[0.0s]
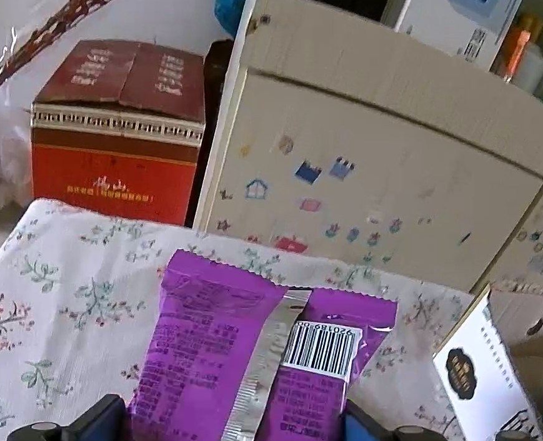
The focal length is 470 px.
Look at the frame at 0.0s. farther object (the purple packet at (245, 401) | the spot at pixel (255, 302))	the spot at pixel (255, 302)
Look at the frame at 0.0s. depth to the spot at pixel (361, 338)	5.6in
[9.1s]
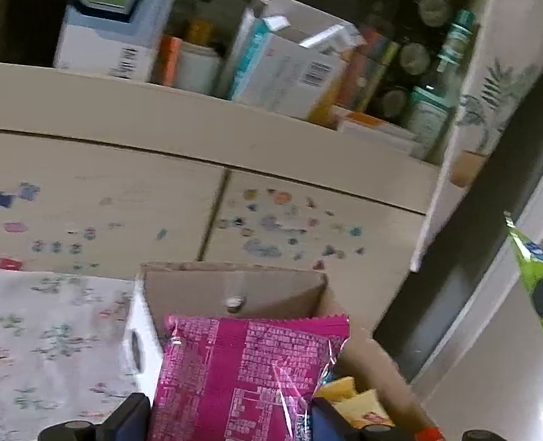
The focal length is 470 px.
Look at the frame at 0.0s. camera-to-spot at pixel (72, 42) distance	25.8in
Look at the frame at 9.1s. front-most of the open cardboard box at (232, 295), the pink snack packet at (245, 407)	the pink snack packet
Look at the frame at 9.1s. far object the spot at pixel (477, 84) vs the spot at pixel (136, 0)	the spot at pixel (477, 84)
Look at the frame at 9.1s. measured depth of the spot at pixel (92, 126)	14.5in
